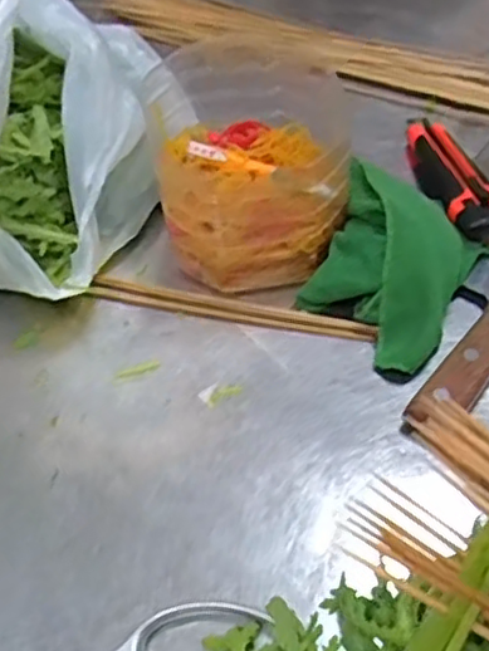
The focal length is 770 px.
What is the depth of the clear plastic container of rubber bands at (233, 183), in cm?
54.7
